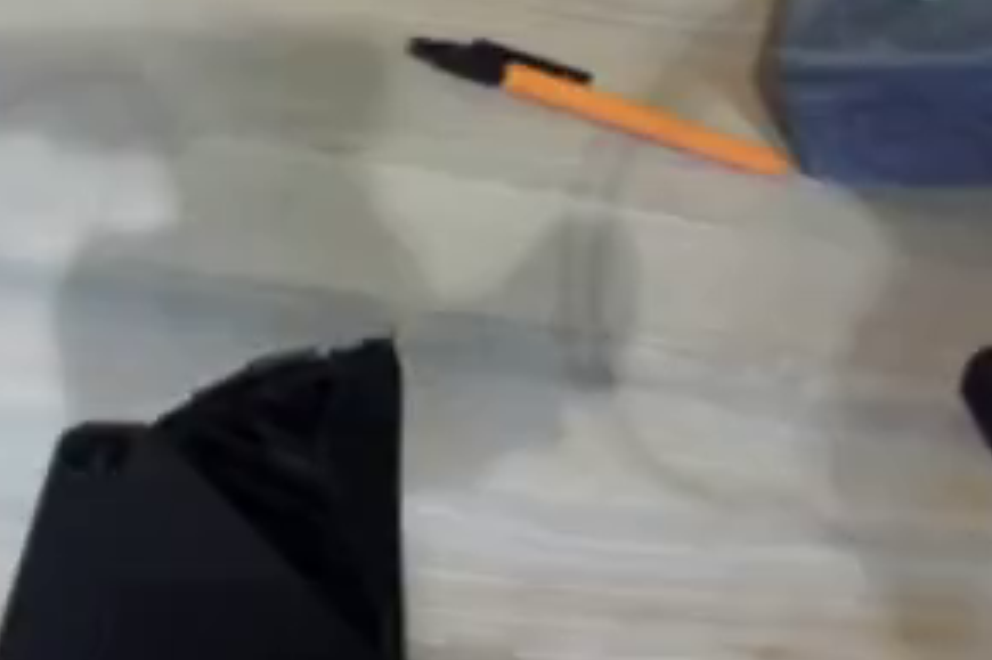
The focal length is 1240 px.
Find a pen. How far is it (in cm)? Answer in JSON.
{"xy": [480, 63], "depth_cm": 42.2}
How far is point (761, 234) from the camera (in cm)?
46.0
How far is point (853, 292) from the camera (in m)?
0.471
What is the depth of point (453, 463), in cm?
44.2
